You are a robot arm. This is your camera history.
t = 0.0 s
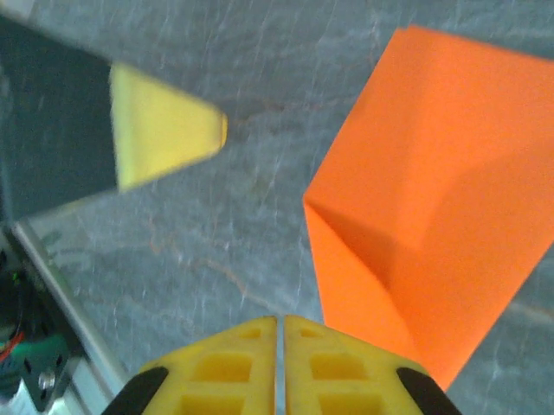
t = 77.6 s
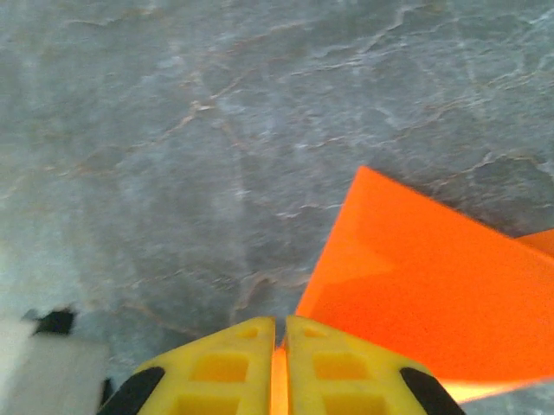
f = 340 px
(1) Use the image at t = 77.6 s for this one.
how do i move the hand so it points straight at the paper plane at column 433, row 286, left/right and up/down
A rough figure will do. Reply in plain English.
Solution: 5 cm to the right and 0 cm up, then it's aligned.
